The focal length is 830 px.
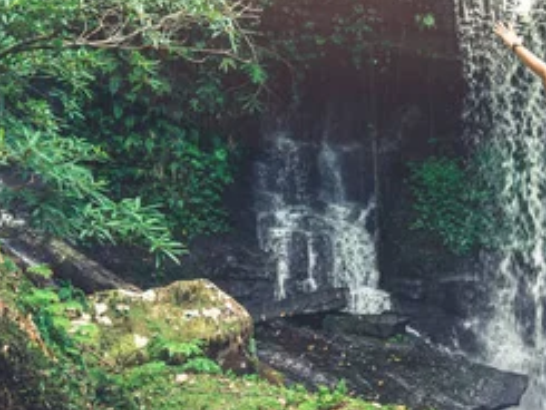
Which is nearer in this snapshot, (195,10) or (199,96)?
(195,10)

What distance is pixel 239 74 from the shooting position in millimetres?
13108

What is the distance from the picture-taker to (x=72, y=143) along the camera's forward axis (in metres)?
6.33

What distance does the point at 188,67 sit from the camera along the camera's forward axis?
501 inches

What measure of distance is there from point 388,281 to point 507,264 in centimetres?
193

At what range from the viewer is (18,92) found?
21.8 feet

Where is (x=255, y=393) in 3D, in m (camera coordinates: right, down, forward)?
(-0.10, 1.22, 5.64)

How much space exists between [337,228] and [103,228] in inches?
275

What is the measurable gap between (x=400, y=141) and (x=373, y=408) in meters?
9.00

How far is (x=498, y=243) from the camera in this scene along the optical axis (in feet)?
41.1

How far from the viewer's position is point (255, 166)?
1349 cm

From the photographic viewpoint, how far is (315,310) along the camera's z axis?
35.7ft

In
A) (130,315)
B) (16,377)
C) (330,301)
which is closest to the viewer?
(16,377)

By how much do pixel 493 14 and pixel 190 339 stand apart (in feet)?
24.8

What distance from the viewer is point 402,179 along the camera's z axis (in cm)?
1381

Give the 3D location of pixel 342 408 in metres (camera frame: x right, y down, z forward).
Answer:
(0.44, 1.26, 5.30)

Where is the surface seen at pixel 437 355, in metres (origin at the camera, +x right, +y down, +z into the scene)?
(2.04, 1.85, 10.25)

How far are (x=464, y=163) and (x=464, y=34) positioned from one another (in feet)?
7.44

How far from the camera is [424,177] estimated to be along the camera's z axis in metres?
13.5

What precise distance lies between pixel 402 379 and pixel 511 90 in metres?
5.06

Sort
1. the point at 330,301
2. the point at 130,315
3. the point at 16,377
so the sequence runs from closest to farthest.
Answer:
1. the point at 16,377
2. the point at 130,315
3. the point at 330,301

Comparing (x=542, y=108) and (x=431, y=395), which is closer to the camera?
(x=431, y=395)

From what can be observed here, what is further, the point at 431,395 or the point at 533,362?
the point at 533,362
